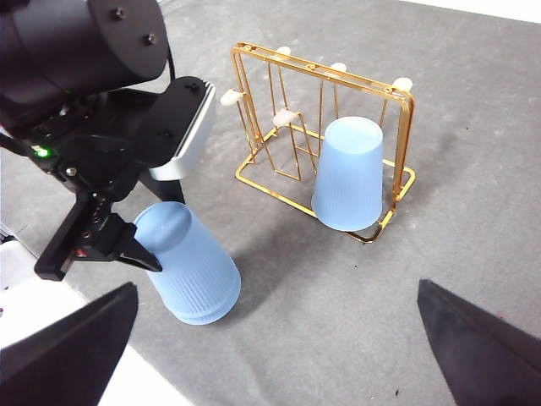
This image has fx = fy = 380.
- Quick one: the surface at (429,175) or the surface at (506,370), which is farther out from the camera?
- The surface at (429,175).
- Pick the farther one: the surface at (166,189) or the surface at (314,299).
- The surface at (314,299).
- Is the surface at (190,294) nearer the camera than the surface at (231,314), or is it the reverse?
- The surface at (190,294).
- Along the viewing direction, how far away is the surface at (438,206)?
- 477 millimetres.
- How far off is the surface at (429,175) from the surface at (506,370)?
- 458 millimetres.
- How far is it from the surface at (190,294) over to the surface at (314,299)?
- 142 millimetres.
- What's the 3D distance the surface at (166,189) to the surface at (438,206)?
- 329 millimetres.
